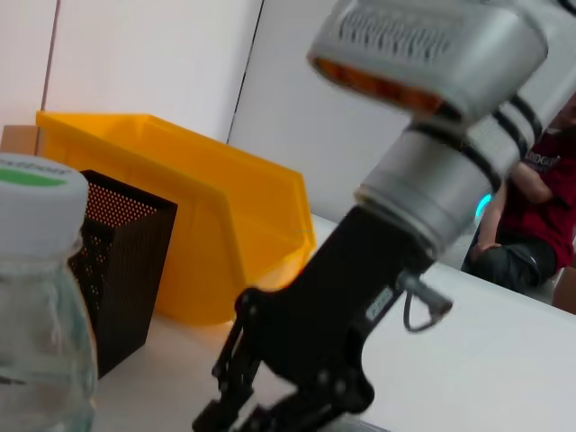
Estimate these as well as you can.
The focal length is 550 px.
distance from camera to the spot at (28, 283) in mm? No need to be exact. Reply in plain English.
Along the camera's viewing axis, the spot at (28, 283) is 143mm out.
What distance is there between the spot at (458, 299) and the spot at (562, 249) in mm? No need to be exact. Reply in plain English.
The distance from the spot at (458, 299) to the spot at (562, 249) is 1452mm.
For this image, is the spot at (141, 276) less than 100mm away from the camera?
No
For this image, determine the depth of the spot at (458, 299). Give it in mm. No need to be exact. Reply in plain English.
From where the picture was taken, the spot at (458, 299) is about 651mm away.
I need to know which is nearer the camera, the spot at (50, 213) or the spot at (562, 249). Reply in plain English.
Depth-wise, of the spot at (50, 213) and the spot at (562, 249), the nearer is the spot at (50, 213).
